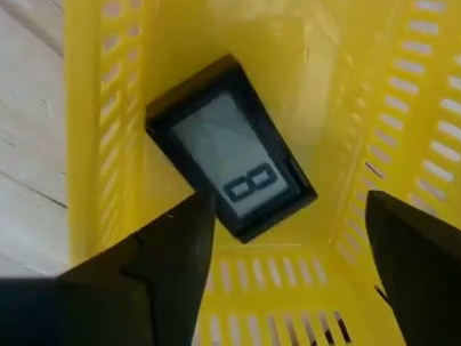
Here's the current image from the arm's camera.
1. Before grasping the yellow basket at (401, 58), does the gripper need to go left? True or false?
False
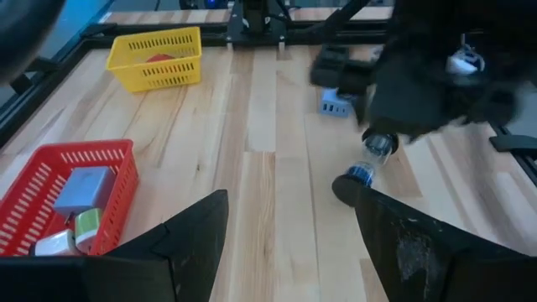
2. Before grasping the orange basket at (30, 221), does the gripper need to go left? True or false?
True
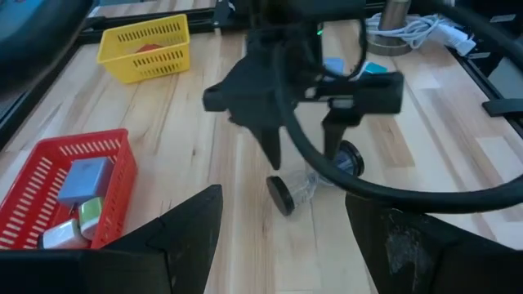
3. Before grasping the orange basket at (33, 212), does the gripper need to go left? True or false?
True
